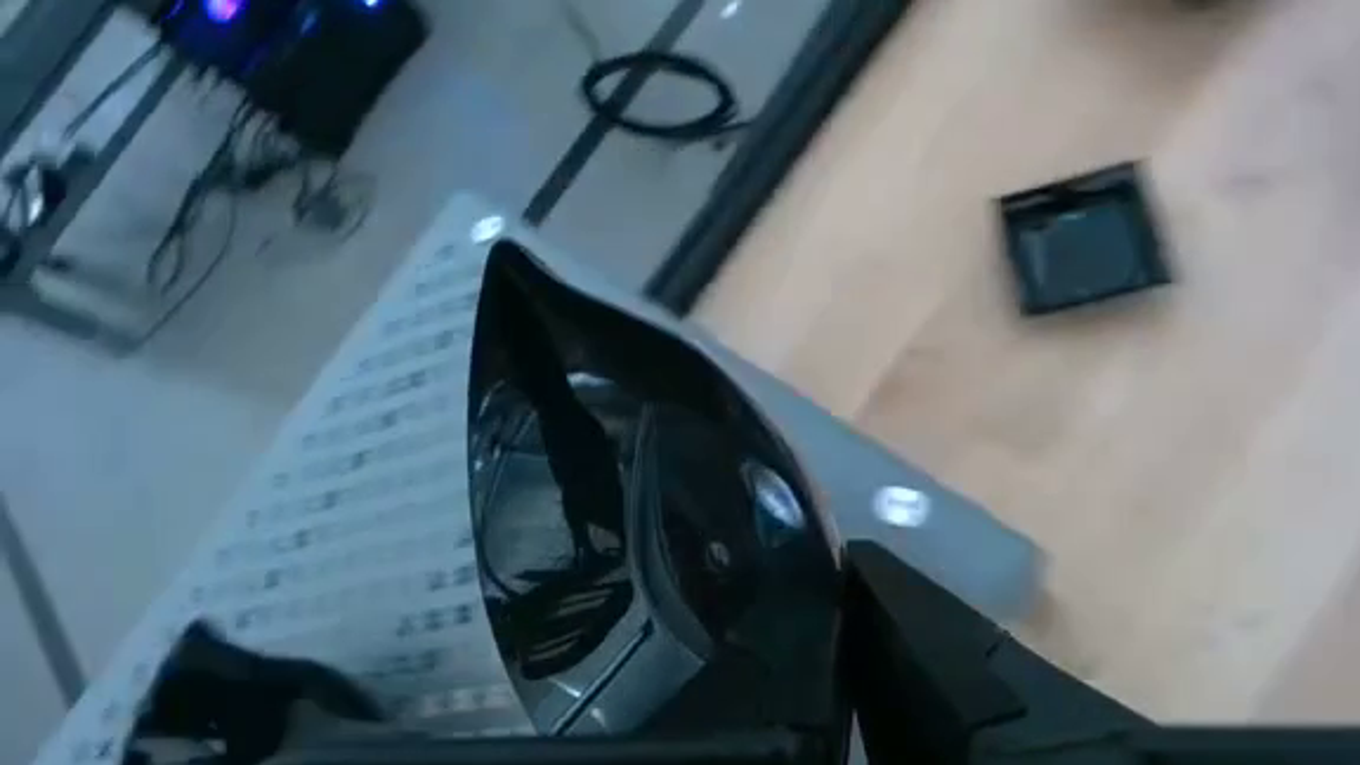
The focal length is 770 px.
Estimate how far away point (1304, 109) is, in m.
0.322
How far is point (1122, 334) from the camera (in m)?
0.322
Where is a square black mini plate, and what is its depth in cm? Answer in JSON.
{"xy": [1077, 223], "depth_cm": 33.6}
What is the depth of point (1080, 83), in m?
0.367
